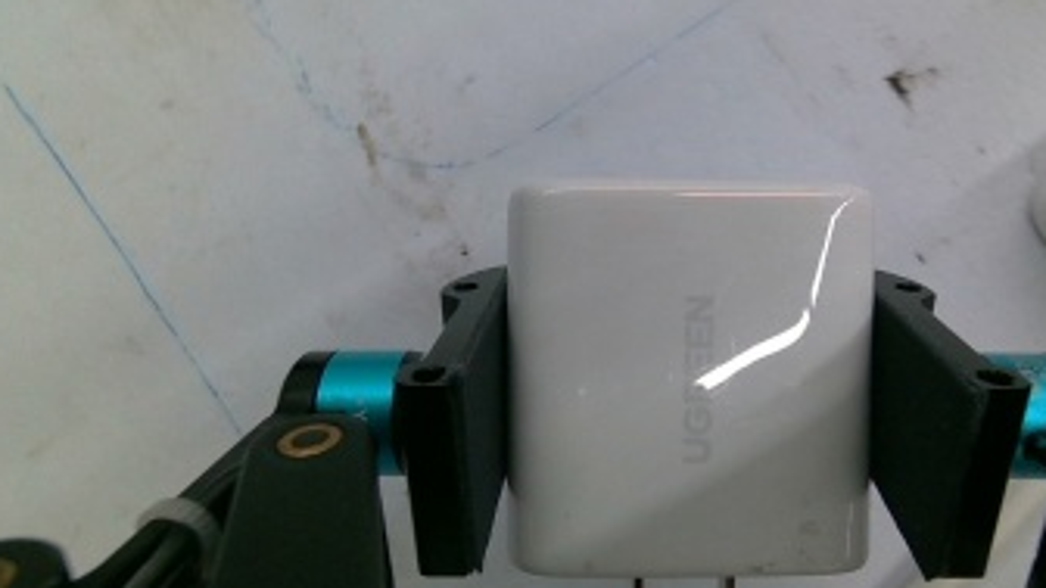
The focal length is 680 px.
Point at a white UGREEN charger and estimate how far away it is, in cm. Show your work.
Location: (689, 287)
Endpoints: (691, 185), (691, 574)
Span in the image = 574 − 185 = 389 px
True span ≈ 5.2 cm
Distance = focal length × true span / span in the image = 680 × 5.2 / 389 = 9.1 cm
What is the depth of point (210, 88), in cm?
15.2
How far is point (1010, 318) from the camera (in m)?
0.158
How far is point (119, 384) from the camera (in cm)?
14.2
